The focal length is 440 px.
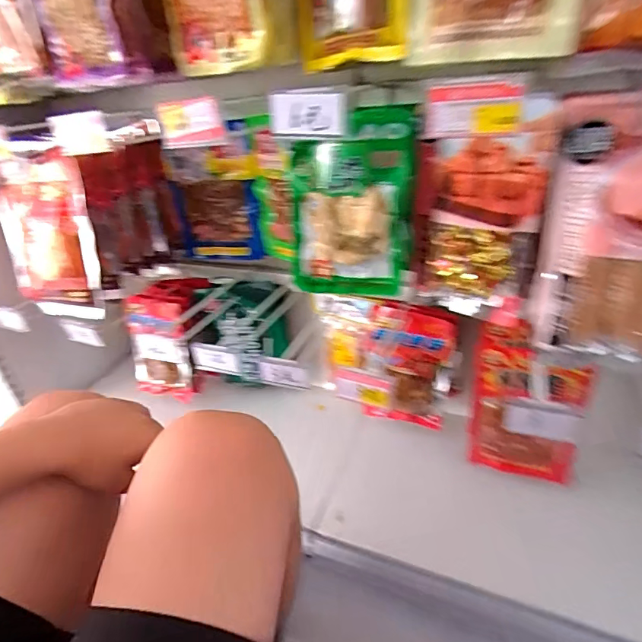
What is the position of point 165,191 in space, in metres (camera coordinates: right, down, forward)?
(-0.292, -0.244, 0.825)

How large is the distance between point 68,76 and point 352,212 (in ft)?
1.457

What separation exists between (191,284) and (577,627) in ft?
2.925

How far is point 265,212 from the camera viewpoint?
768 mm

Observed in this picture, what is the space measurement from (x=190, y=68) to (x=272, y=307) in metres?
0.422

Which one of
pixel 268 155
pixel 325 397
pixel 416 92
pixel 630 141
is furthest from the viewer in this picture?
pixel 325 397

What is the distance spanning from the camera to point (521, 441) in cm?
70.0

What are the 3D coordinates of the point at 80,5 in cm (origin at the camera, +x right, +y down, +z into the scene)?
(-28.4, -37.2, 51.8)

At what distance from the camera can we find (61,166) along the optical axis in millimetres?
643

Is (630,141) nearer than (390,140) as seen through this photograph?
Yes

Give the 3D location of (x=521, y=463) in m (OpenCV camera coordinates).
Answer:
(0.336, 0.239, 0.736)

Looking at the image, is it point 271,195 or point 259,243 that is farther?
point 259,243

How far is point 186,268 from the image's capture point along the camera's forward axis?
953 mm

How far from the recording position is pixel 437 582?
2.153 ft

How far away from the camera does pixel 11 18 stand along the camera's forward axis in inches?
25.19

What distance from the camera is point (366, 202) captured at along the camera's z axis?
519mm

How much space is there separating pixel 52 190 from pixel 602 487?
102.0 centimetres

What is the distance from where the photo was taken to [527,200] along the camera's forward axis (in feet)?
1.615

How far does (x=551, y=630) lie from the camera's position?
59.7 cm

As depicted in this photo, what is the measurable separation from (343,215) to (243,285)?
424mm

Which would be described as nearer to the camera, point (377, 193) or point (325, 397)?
point (377, 193)

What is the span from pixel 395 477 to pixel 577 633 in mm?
327

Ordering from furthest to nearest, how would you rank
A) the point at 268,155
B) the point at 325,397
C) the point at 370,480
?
the point at 325,397, the point at 370,480, the point at 268,155
